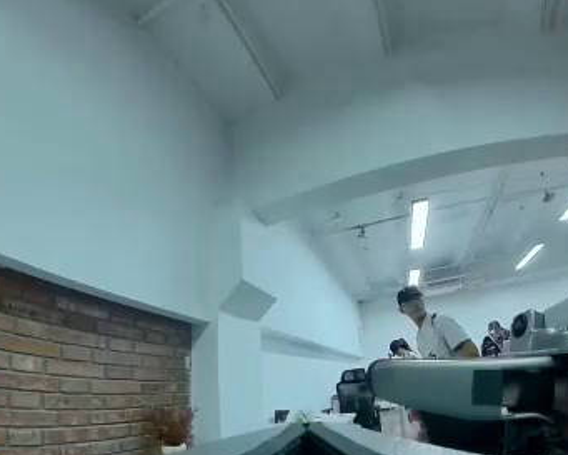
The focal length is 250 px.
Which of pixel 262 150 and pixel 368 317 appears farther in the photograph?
pixel 368 317

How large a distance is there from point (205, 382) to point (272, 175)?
132.6 centimetres

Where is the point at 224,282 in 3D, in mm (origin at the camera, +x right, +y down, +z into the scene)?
(-327, 287, 1325)

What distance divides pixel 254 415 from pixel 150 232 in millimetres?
1124

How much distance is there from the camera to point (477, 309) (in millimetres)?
4398

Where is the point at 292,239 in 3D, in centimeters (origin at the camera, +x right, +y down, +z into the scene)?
(9.3, 12.8, 288.0)

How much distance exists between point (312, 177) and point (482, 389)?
1.53m

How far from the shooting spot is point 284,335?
2032 millimetres

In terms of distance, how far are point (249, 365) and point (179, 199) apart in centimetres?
102.9

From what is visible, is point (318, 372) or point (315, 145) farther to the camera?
point (318, 372)

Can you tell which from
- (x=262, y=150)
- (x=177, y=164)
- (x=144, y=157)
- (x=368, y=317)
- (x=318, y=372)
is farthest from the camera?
(x=368, y=317)

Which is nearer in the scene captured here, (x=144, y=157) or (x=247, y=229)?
(x=144, y=157)

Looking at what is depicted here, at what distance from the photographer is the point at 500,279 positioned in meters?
4.49

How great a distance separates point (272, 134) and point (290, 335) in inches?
66.02

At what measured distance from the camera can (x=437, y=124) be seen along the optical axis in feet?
4.51

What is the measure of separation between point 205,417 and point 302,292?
1.78 m

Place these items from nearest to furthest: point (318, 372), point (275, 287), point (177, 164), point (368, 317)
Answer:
1. point (177, 164)
2. point (275, 287)
3. point (318, 372)
4. point (368, 317)

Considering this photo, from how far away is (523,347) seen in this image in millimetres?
112

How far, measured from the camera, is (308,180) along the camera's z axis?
1568 mm

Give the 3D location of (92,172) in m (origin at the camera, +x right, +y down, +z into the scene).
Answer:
(-0.769, -0.263, 0.931)

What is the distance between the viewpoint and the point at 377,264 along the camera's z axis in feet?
15.06

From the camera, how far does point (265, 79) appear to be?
6.399 ft

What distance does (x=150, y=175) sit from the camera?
124.3 cm
